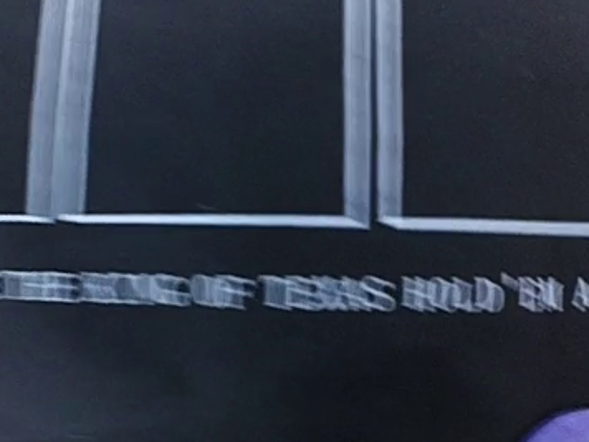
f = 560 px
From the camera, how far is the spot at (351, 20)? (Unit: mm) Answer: 130 mm
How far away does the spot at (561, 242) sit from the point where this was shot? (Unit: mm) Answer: 130 mm
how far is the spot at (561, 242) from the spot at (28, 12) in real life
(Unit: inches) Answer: 5.8 in
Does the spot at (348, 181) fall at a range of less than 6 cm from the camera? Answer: no
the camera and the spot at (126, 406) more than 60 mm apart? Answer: yes
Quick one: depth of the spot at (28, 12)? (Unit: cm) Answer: 12.9 cm
